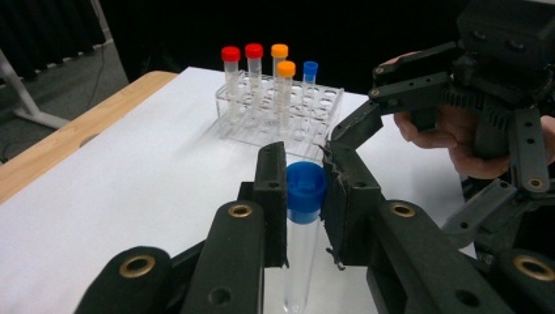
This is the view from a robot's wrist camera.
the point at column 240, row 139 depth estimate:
16.2 in
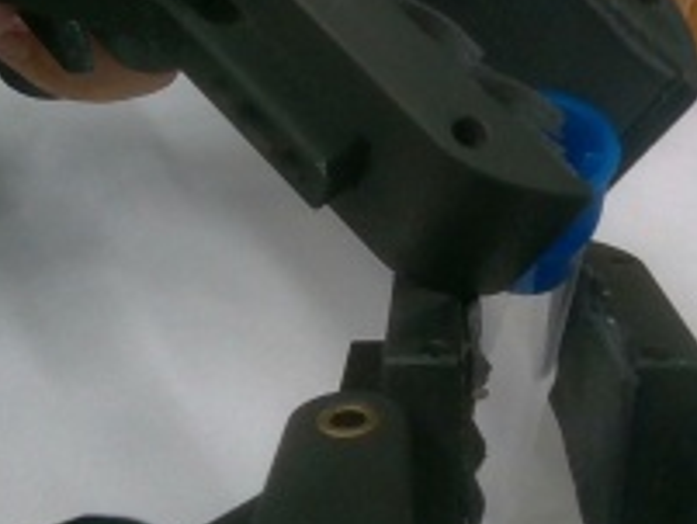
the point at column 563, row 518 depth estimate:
7.6 in
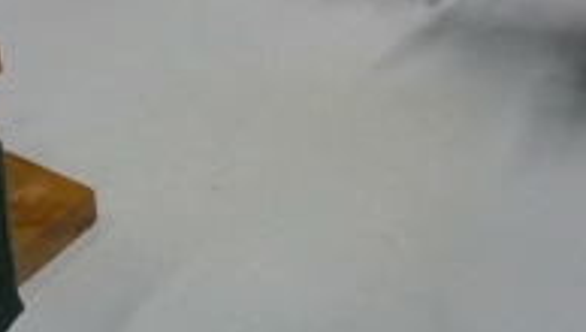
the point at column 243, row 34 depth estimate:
14.8 in
